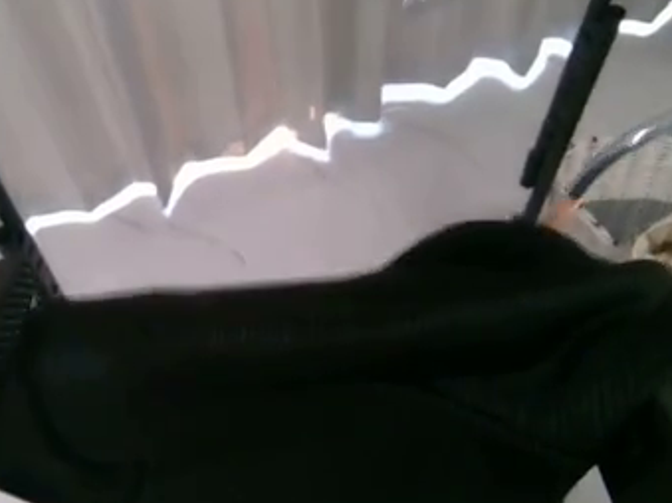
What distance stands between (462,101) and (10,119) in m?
1.114

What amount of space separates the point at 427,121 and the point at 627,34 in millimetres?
606

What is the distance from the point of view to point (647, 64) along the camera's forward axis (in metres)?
1.854

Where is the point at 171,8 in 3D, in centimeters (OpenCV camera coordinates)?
(-31.2, -46.2, 121.1)

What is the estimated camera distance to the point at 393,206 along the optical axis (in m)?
1.570

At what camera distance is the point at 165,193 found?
1512mm

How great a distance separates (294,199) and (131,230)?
399 mm

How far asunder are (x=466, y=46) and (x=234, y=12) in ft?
2.092

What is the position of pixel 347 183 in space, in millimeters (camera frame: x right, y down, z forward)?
(24, -164, 1602)

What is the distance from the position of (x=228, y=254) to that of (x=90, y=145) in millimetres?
394

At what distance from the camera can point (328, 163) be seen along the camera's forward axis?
5.364 ft

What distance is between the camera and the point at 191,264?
1.455 m

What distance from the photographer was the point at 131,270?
1.435 metres

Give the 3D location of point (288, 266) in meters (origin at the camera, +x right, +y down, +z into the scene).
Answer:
(-0.110, 0.035, 1.462)

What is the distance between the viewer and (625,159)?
1.134m

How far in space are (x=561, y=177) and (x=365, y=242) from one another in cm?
49.6

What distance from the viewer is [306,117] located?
158.1cm

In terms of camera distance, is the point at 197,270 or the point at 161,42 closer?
the point at 161,42

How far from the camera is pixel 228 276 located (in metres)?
1.422
